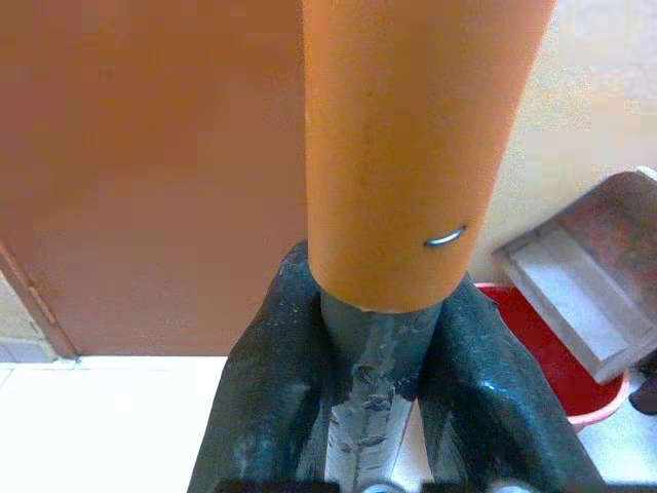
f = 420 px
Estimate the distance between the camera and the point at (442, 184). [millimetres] That's 61 millimetres.
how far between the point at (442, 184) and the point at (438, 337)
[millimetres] Somewhere around 25 millimetres.
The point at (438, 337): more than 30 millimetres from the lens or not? yes
